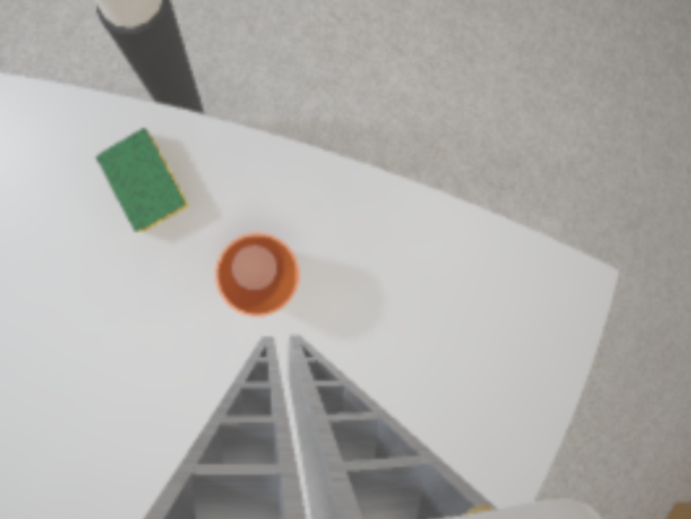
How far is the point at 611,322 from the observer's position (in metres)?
1.68

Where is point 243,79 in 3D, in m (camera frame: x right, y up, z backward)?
(-0.288, 0.548, -1.313)

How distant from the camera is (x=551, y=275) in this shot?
2.014ft

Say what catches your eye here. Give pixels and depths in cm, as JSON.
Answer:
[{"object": "sponge", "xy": [142, 181], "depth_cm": 45.3}, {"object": "cup", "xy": [256, 275], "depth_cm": 51.9}]

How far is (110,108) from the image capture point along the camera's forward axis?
1.553 ft

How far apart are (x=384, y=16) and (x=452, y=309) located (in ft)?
3.88

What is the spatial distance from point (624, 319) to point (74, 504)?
1.95m

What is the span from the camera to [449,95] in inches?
57.60

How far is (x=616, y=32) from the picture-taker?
1.63 metres

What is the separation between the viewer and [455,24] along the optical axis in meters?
1.46

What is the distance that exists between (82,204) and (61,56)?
1079 mm

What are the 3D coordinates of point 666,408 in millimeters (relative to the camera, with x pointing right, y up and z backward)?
(1587, -659, -1820)

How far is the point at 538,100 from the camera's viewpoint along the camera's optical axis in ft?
5.07

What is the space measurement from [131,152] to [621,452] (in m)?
2.23

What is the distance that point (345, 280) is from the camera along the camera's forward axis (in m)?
0.55
